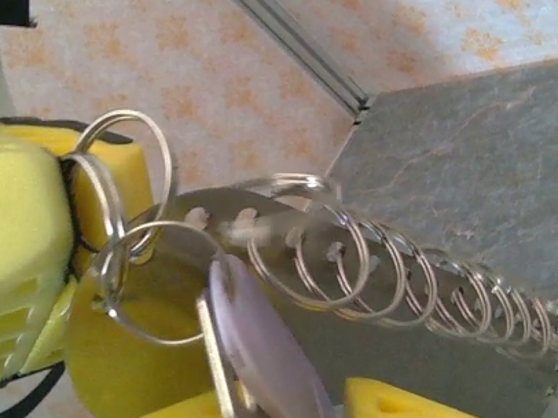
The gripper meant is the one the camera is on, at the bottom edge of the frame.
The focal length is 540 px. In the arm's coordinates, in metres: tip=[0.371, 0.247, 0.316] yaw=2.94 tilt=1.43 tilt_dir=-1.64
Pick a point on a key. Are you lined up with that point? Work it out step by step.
Key: at (270, 377)
Where the gripper would land if lowered straight down: (311, 402)
Error right in the picture ≈ 0.016 m, ignoring height (the point only appears left of the landing spot because of the viewpoint)
Error up in the picture ≈ -0.015 m, ignoring height (the point only appears above the landing spot because of the viewpoint)
Picture right, in the arm's axes = (cos(yaw), sin(yaw)) = (cos(2.94), sin(2.94)) = (-0.980, 0.200)
Picture up, in the arm's axes = (-sin(yaw), cos(yaw)) = (-0.200, -0.980)
Move = error right · picture right + error up · picture up = 0.016 · (-0.980, 0.200) + (-0.015) · (-0.200, -0.980) = (-0.013, 0.018) m
Target = tip + move = (0.371, 0.247) + (-0.013, 0.018) = (0.358, 0.265) m
Distance to move = √((-0.013)² + 0.018²) = 0.022 m
Lined up (within 0.02 m)? 0.022 ≥ 0.02, so no
